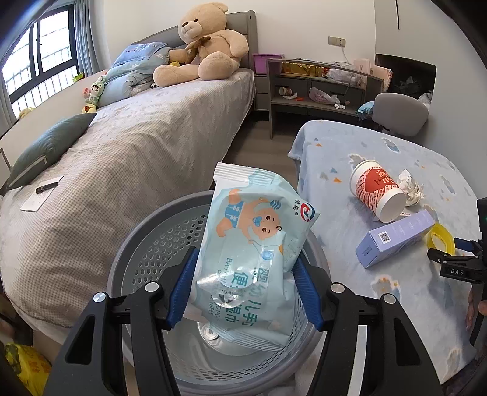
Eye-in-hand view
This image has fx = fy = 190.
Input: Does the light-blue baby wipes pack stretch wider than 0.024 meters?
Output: Yes.
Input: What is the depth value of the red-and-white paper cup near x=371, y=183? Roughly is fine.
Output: 0.22 meters.
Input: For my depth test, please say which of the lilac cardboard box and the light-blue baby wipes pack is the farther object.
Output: The lilac cardboard box.
